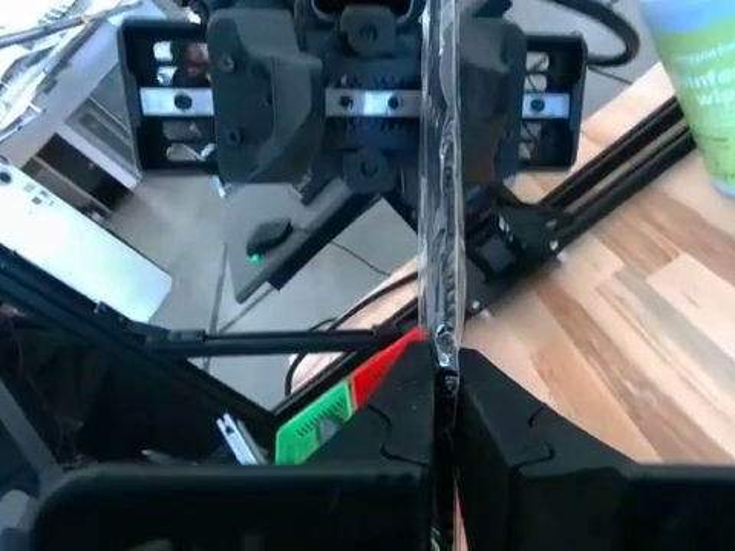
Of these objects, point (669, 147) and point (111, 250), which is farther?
point (111, 250)

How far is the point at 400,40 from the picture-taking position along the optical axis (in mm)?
201

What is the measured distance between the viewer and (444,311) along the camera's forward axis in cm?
9.4

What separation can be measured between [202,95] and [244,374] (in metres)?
0.548

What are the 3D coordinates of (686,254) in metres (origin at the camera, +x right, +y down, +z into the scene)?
(0.293, -0.019, 0.440)

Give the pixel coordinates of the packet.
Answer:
[432, 184]

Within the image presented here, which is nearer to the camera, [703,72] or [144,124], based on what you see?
[144,124]

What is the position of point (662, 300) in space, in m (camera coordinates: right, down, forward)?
(0.263, 0.022, 0.429)

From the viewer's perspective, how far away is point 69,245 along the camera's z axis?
3.642m

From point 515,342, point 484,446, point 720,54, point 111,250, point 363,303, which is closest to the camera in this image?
point 484,446

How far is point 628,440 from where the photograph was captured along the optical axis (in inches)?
14.86

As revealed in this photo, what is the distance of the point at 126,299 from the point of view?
12.719 ft

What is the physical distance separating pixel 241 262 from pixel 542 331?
2.215 ft

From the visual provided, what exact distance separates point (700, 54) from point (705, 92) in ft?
0.114

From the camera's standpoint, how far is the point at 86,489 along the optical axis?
0.036 m

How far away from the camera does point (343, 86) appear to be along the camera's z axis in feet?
0.660

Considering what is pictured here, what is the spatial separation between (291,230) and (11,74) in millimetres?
4164

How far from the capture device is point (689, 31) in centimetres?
34.2
